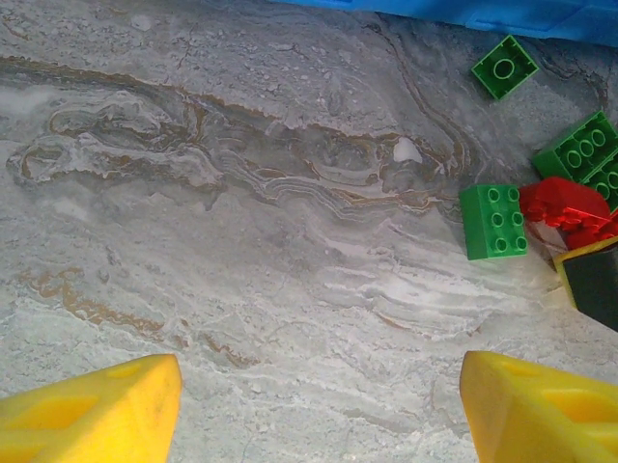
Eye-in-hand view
**Could the fingertips reach the green brick at pixel [582, 156] only by traveling more than 500 mm in a straight line?**
no

**In terms of horizontal position, is the gripper to the right of the bright blue plastic tray at pixel [584, 19]?**
no

**Advancing 90 mm: do the gripper fingertips pass the green lego at pixel [492, 216]?**
no

